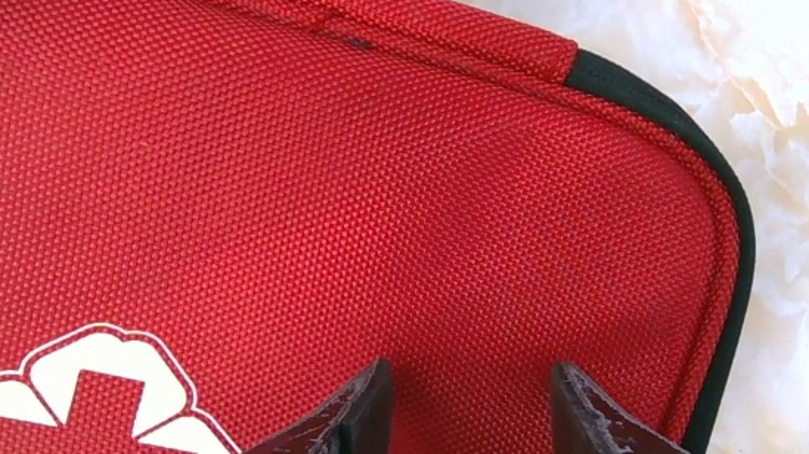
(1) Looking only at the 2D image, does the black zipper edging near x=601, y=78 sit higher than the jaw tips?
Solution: Yes.
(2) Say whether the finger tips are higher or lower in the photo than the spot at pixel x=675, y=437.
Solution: In the photo, the finger tips appear higher than the spot at pixel x=675, y=437.
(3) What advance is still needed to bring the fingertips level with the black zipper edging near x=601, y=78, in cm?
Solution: Approx. 5.1 cm.
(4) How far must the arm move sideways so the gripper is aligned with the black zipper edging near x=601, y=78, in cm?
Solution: Approximately 3.1 cm to the right.
